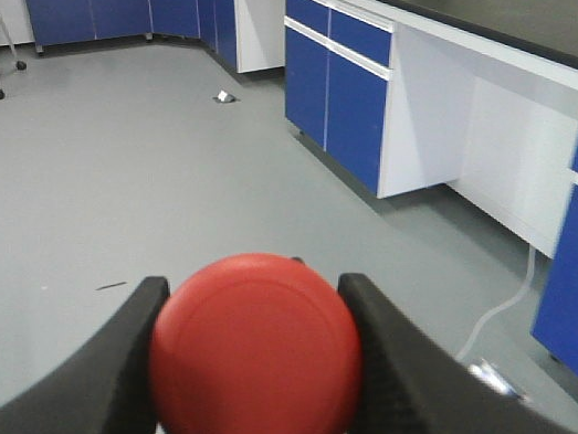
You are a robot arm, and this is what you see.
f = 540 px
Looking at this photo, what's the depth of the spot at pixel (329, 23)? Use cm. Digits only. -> 191.9
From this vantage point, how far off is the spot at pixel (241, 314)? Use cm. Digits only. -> 9.7
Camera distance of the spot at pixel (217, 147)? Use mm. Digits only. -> 2384
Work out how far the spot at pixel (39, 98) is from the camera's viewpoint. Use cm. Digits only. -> 290.6
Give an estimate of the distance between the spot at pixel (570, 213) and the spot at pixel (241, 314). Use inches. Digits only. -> 48.6
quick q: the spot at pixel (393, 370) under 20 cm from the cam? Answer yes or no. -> Yes
